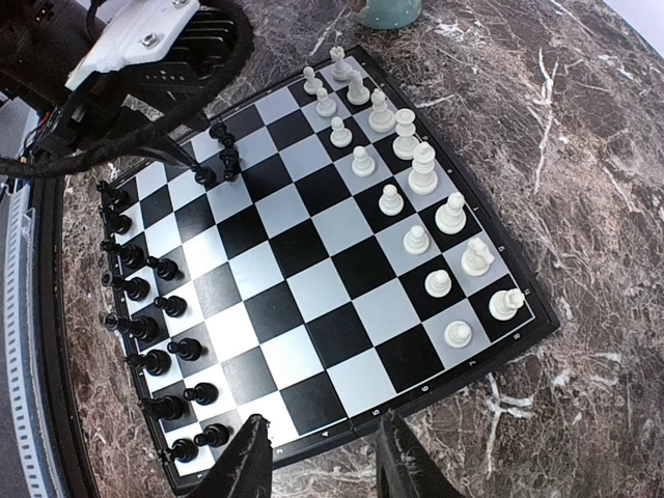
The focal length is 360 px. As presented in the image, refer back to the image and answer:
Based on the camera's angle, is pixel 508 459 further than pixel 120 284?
No

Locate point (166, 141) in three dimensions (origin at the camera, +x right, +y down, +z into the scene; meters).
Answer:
(-0.097, -0.067, 0.200)

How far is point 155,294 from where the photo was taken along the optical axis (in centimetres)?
24.8

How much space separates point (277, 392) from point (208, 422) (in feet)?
0.18

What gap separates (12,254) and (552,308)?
55.3cm

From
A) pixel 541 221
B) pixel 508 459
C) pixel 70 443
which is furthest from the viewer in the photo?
pixel 70 443

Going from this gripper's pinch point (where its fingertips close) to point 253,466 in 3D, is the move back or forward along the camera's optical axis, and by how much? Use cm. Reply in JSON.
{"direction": "back", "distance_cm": 2.1}

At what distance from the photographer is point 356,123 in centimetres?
25.7

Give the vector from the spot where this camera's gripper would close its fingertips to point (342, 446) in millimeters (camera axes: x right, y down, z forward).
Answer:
(13, 73, 109)

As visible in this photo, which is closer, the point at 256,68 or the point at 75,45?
the point at 75,45

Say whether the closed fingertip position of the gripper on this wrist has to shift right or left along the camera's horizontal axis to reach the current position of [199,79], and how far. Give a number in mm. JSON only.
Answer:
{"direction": "left", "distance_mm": 50}

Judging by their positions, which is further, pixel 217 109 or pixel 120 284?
pixel 217 109

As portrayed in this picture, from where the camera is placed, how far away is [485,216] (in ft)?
0.70

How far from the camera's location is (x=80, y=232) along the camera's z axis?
31.2 centimetres

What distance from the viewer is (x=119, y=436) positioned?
235 mm

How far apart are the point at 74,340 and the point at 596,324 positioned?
0.43 meters

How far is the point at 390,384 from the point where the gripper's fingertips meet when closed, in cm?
11.2

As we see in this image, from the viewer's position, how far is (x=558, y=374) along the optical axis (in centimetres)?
18.6

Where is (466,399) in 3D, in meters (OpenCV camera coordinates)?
(0.090, 0.093, 0.196)

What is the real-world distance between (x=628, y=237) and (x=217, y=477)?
0.29m

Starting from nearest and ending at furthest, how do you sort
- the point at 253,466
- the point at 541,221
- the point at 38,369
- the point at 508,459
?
the point at 253,466, the point at 508,459, the point at 541,221, the point at 38,369

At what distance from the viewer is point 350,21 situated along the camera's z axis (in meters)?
0.32

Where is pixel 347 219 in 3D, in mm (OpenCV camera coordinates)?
(16, -20, 233)

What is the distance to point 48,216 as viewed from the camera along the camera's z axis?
0.34 metres

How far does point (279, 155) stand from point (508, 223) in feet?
0.57

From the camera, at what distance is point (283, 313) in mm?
222

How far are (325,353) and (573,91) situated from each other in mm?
306
